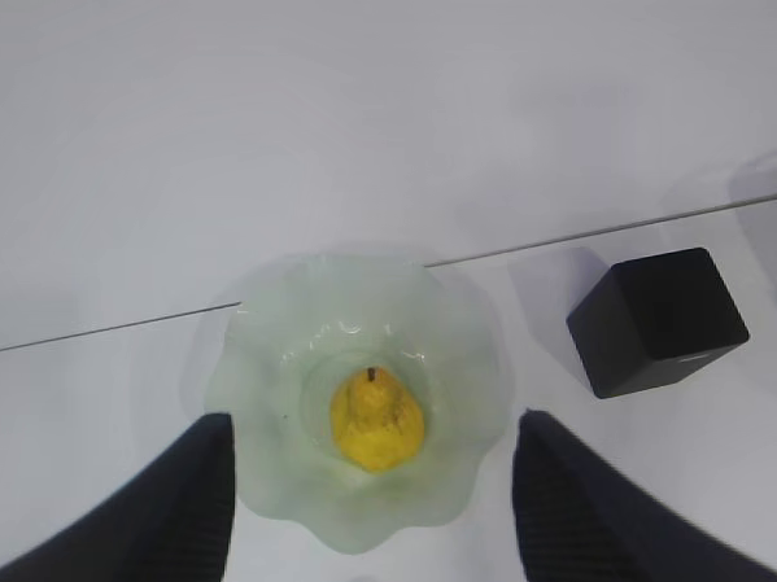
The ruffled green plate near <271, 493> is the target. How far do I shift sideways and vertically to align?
6.7 cm left, 21.9 cm down
